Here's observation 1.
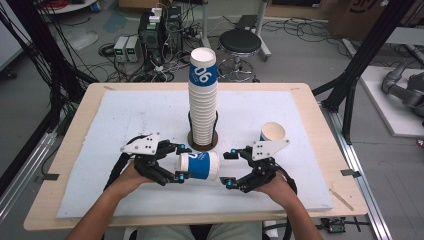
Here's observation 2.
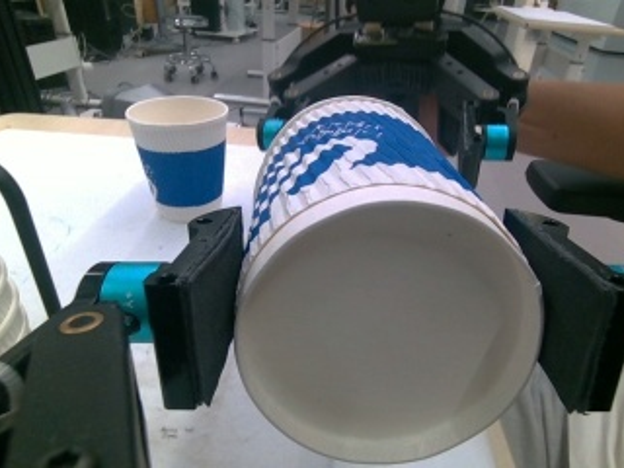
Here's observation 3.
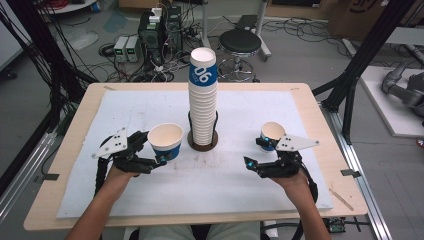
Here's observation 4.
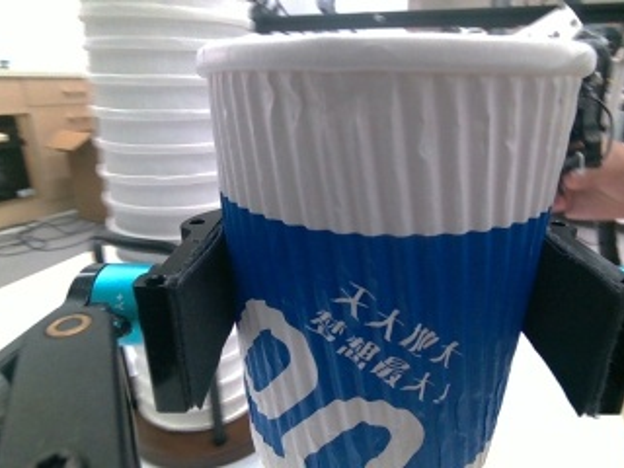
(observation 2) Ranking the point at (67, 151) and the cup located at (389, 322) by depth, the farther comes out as the point at (67, 151).
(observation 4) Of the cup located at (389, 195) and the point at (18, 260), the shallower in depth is the cup located at (389, 195).
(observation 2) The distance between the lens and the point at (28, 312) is 0.281 m.
